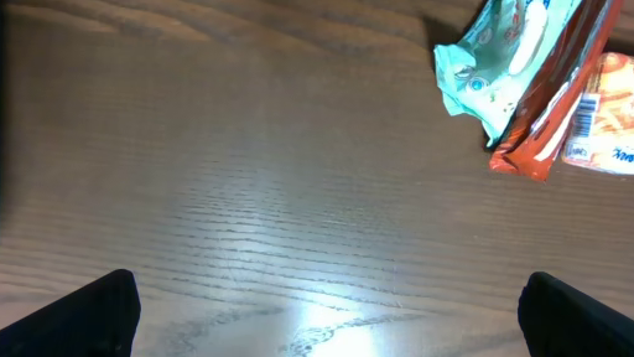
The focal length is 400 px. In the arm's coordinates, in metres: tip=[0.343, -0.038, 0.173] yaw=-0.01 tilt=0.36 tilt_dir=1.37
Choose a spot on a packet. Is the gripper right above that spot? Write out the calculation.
Packet: pixel (622, 118)
Spot straight below the gripper: (306, 173)
Gap right in the image ~ 0.198 m
Gap up in the image ~ 0.041 m
Image right, in the arm's axes = (cos(yaw), sin(yaw)) = (cos(-0.01), sin(-0.01)) = (1.000, -0.010)
Image up, in the arm's axes = (-sin(yaw), cos(yaw)) = (0.010, 1.000)
Move = gap right * image right + gap up * image up = 0.198 * (1.000, -0.010) + 0.041 * (0.010, 1.000) = (0.198, 0.039) m
Goal = tip + move = (0.343, -0.038) + (0.198, 0.039) = (0.541, 0.001) m
Distance to move = sqrt(0.198**2 + 0.039**2) = 0.202 m
Lined up (within 0.02 m)? 0.202 >= 0.02, so no
